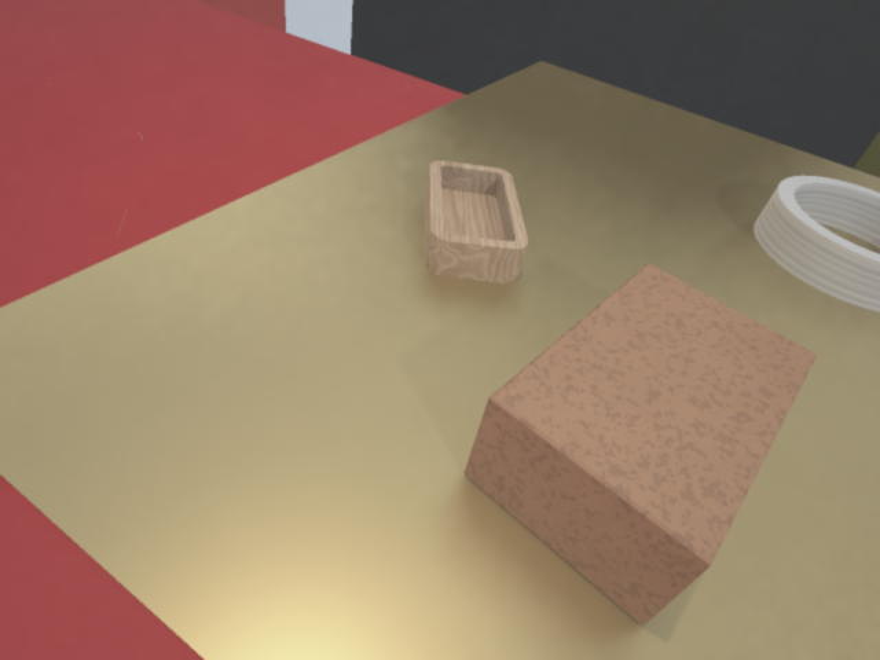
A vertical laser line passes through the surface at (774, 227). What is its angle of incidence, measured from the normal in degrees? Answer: 90
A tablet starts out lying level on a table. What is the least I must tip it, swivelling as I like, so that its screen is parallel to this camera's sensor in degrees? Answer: 48
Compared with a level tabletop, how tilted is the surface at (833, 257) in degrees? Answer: 90
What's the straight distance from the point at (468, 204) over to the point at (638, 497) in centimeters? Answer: 17.9
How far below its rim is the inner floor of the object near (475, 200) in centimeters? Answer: 1.2
